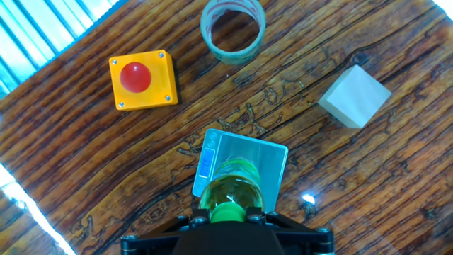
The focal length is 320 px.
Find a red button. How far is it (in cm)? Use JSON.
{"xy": [142, 79], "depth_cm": 41.2}
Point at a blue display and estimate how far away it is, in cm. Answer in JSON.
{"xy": [206, 164], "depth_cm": 48.0}
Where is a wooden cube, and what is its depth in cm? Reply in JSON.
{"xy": [353, 96], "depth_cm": 41.4}
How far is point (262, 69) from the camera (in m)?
0.482
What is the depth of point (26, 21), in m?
0.508
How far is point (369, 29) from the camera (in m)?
0.470
